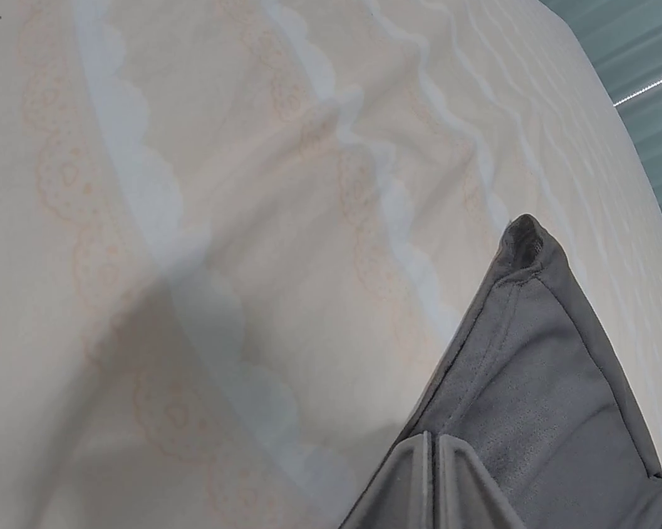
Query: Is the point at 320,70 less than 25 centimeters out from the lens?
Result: yes
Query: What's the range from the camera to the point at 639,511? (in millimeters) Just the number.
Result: 154
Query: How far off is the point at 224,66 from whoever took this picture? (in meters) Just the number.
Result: 0.113
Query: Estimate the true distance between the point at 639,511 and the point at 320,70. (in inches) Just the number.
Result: 16.1
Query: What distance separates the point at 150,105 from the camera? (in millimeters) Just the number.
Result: 97
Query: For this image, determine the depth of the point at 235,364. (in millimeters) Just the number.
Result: 89
